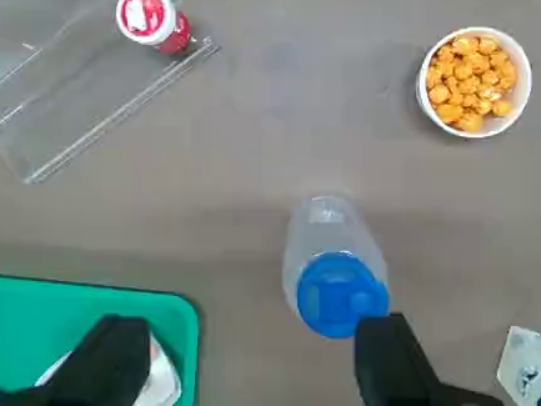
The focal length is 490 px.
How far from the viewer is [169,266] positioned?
24.64 inches

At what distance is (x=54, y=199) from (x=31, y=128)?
0.093 metres

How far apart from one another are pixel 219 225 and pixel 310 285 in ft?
0.883

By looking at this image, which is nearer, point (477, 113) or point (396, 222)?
point (477, 113)

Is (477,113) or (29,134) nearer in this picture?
(477,113)

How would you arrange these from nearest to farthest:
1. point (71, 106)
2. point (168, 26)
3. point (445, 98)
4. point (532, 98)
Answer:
point (168, 26)
point (445, 98)
point (532, 98)
point (71, 106)

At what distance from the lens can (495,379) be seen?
623mm

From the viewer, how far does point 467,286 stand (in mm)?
603

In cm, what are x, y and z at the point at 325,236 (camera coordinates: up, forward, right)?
(-2.8, 41.4, 4.7)

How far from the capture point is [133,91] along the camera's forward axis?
590mm

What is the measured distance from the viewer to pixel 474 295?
1.984 feet

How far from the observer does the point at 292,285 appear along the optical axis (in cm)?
38.9

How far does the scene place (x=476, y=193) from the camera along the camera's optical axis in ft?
1.908

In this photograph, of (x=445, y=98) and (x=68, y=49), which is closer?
(x=445, y=98)

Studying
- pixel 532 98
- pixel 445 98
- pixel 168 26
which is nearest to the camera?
pixel 168 26

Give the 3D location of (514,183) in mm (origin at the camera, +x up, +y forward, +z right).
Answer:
(24, 576, 297)

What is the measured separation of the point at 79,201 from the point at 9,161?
0.102 m

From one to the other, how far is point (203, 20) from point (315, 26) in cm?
13.5

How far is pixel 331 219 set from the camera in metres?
0.470

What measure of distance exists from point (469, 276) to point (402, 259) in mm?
86

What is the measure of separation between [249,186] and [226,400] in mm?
286

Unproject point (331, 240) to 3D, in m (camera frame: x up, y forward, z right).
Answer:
(-0.030, 0.399, 0.050)

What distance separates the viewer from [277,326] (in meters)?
0.630
